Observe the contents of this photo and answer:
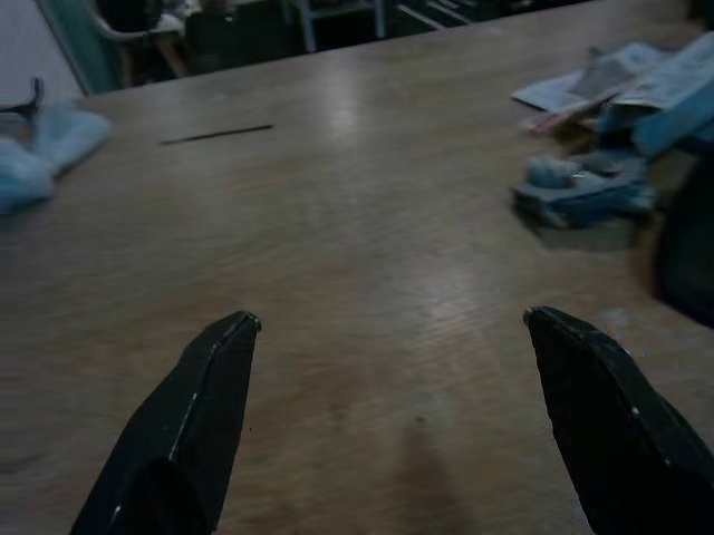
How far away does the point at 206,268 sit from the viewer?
23.2 cm

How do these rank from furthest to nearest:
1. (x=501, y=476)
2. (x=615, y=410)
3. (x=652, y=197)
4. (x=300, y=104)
(x=300, y=104), (x=652, y=197), (x=501, y=476), (x=615, y=410)

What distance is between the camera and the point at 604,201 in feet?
0.727

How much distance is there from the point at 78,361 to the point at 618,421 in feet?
0.652

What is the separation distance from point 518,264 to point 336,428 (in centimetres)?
11.1

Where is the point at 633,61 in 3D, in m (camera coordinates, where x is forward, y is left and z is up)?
(0.368, -0.216, 0.165)

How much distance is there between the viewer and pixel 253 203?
0.275 meters

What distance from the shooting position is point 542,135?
305 mm

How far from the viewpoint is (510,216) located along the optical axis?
9.34 inches

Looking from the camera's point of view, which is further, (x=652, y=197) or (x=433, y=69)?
(x=433, y=69)

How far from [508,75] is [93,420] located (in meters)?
0.391

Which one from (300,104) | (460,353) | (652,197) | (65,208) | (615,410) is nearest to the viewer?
(615,410)

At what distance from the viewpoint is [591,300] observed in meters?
0.188

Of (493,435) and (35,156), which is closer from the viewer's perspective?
(493,435)

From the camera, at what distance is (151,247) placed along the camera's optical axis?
250 mm

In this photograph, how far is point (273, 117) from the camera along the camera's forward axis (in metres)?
0.375

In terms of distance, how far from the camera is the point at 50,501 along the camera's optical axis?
146 millimetres

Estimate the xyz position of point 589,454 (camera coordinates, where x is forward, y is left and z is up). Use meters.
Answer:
(0.080, -0.040, -0.033)

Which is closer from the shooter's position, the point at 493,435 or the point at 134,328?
the point at 493,435

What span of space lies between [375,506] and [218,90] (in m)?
0.415

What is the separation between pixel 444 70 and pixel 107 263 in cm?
32.8

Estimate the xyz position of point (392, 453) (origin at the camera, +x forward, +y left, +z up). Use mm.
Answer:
(146, -9, -60)

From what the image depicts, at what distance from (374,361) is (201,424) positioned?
108mm
